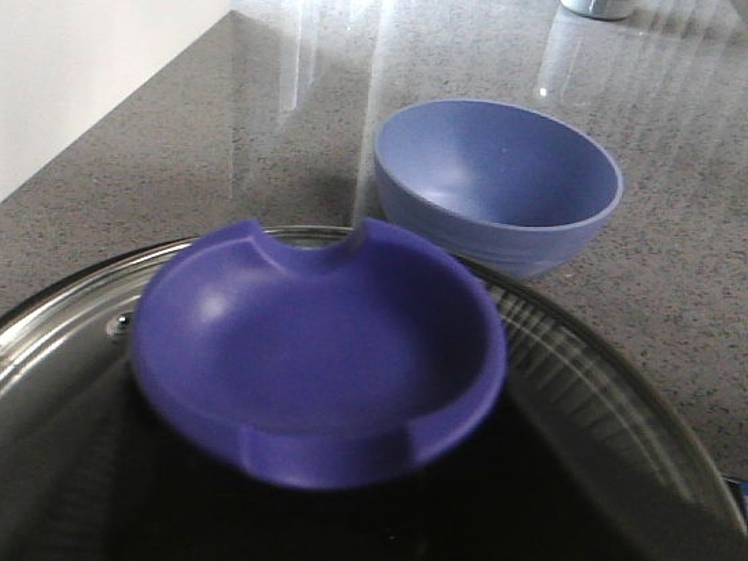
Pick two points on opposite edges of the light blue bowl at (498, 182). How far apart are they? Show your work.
Actual span ≈ 14.8 cm
Edges: (377, 135), (603, 225)
Span in pixels = sqrt((603 - 377)^2 + (225 - 135)^2) = 243 px
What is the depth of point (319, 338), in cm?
10.6
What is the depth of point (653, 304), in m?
0.42
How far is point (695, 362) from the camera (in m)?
0.38
